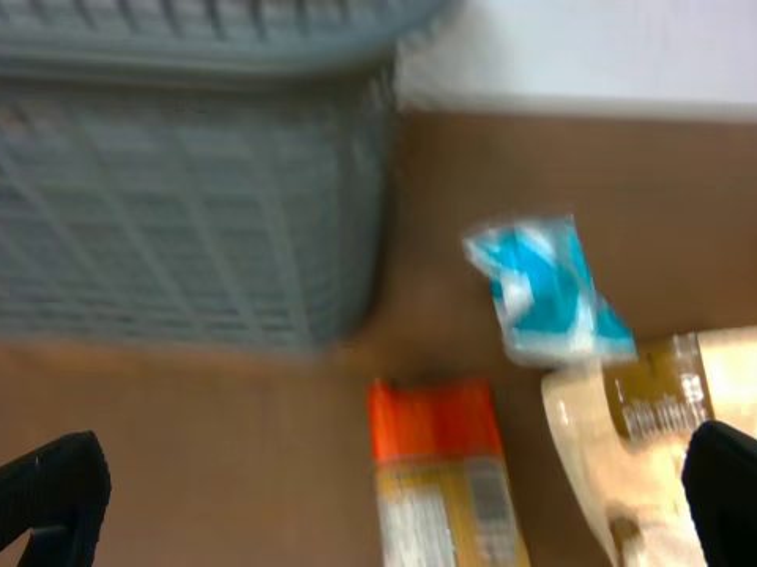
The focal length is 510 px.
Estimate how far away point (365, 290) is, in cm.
37.0
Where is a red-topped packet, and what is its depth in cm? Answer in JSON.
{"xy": [447, 512], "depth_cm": 30.3}
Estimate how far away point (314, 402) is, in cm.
37.0
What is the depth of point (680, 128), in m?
0.574
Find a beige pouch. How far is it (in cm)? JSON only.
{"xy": [628, 408], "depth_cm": 35.9}
